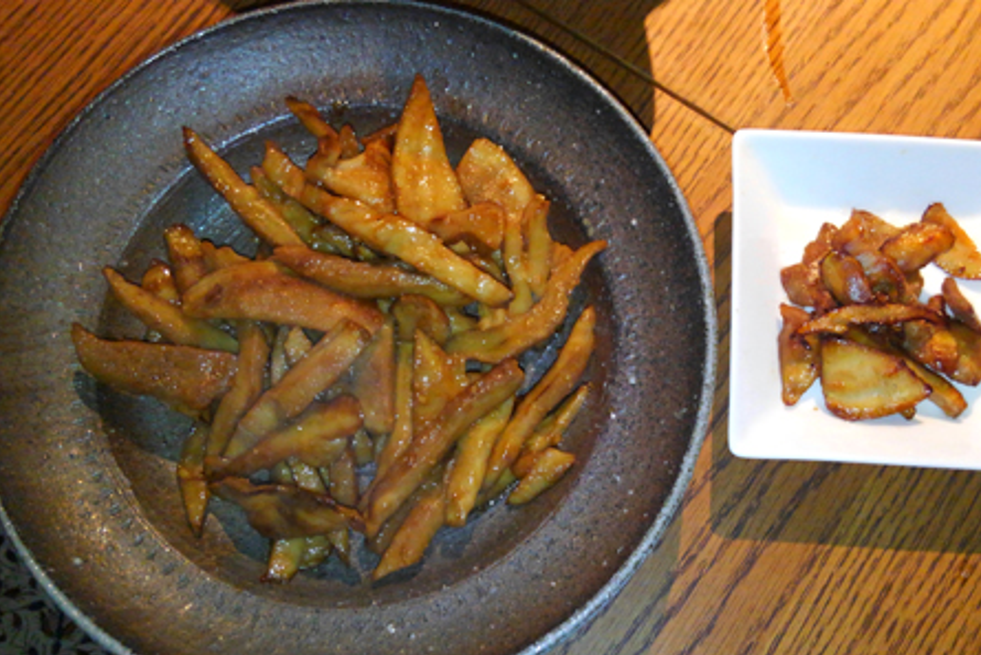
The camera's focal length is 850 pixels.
The browned food piece @ (406, 245) is approximately 0.011m in width.
At its longest, the browned food piece @ (406, 245) measures roughly 0.070m.
